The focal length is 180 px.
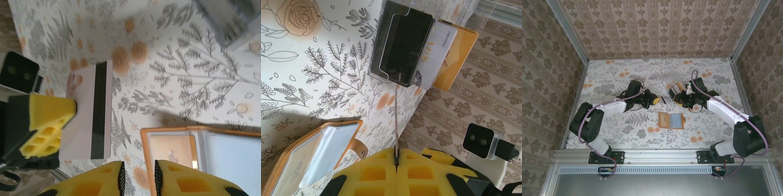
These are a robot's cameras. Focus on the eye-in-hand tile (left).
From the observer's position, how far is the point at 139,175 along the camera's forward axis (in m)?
0.299

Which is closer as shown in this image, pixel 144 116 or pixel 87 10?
pixel 144 116

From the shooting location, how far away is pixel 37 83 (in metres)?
0.231

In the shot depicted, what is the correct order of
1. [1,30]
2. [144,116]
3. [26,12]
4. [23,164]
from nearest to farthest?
[23,164] → [144,116] → [26,12] → [1,30]

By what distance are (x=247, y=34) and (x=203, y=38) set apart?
0.038 meters

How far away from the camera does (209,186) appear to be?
0.201 feet

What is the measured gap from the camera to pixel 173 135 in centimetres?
20.2

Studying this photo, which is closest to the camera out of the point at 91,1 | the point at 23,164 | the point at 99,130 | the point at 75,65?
the point at 99,130

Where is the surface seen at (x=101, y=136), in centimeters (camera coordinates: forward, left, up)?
(14.2, 2.3, -3.0)

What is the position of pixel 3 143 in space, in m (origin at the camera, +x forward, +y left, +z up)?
(0.160, 0.112, -0.040)

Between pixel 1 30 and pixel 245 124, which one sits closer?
pixel 245 124

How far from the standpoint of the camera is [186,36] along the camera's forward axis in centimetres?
18.4

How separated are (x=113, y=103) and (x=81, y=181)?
23.6cm

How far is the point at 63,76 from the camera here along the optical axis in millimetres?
428

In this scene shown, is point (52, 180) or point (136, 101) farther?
point (52, 180)

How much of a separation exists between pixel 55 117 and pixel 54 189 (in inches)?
3.85

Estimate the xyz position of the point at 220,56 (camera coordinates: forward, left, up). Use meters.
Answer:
(0.163, -0.084, 0.039)

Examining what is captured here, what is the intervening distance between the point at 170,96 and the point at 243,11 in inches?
4.30

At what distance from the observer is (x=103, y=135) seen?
0.141 metres

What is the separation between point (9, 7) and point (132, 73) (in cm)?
66.7

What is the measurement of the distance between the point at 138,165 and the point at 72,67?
0.789 feet

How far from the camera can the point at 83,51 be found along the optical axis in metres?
0.336

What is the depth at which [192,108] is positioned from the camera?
0.648 feet
